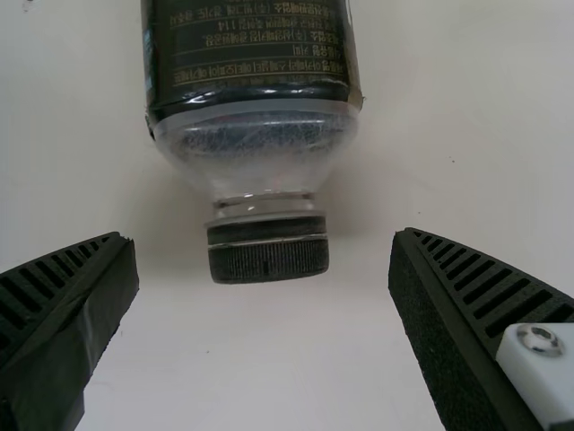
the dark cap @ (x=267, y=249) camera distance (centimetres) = 11
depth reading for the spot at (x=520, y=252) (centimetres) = 16
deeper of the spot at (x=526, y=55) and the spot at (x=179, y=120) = spot at (x=526, y=55)
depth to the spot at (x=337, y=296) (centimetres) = 15
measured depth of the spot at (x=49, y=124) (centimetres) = 15
